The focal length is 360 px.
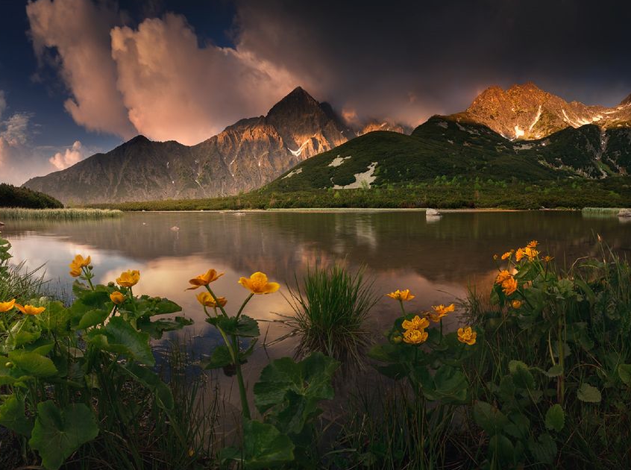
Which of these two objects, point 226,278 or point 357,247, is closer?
point 226,278

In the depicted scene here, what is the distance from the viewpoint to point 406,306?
5.97 metres

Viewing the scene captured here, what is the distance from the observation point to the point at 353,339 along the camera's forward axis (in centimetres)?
442

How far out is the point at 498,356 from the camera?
3056mm

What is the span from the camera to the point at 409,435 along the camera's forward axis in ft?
7.02

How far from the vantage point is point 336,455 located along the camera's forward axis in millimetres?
2210

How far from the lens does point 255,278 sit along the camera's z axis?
6.13 feet

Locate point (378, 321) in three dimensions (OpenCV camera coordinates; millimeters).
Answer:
(912, 1268, 5210)

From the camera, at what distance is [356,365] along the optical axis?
389 cm

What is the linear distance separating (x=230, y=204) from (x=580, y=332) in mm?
74032

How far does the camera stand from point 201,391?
10.3ft

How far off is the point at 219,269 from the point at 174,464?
24.3ft

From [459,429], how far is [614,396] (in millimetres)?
1053

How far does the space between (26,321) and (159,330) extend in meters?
0.83

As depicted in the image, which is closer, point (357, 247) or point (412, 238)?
point (357, 247)

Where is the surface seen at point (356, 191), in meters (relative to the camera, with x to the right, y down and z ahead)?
(8.91, -9.30, 78.63)

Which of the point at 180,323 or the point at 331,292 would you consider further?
the point at 331,292

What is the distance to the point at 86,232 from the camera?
20.8 meters

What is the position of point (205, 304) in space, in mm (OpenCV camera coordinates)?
(-663, 423, 2160)

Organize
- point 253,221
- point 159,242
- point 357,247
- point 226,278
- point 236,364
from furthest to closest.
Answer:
point 253,221
point 159,242
point 357,247
point 226,278
point 236,364

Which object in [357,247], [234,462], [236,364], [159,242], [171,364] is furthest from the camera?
[159,242]

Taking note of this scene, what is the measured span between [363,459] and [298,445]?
52 cm

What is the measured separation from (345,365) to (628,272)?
341cm
